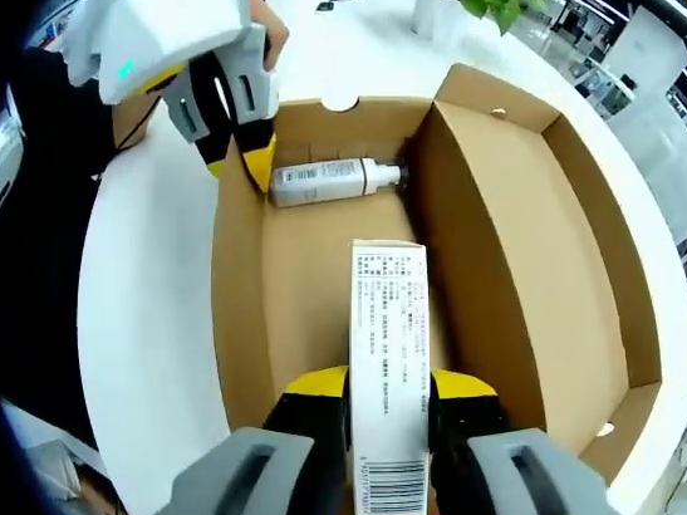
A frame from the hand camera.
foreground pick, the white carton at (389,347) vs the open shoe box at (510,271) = white carton
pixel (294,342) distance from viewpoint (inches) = 7.8
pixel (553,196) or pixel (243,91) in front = pixel (243,91)
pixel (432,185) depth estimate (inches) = 8.1
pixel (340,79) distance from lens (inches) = 13.1
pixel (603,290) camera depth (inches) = 5.6
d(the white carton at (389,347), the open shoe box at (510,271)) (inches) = 3.6
